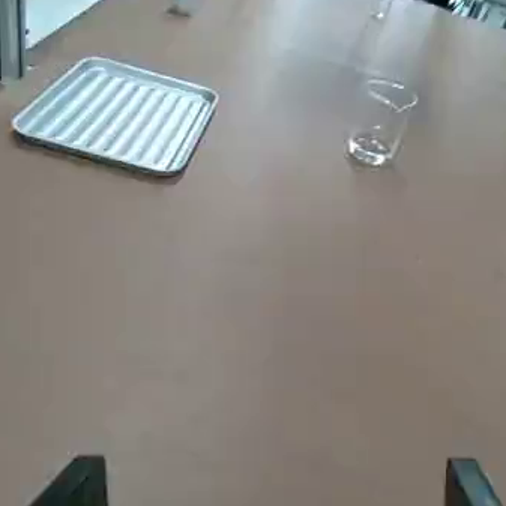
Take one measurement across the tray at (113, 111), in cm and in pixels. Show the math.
Actual span ~ 19.9 cm
Edges: (42, 93), (198, 137)
Span in the image = sqrt((198 - 42)**2 + (137 - 93)**2) = 162 px
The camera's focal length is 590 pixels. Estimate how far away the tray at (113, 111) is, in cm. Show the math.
Distance = focal length * actual span / span in the image = 590 * 19.9 / 162 = 72.5 cm
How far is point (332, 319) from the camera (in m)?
0.569
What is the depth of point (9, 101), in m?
0.706
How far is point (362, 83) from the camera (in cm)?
108.1
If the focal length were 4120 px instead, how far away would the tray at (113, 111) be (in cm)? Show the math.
Distance = focal length * actual span / span in the image = 4120 * 19.9 / 162 = 506.1 cm
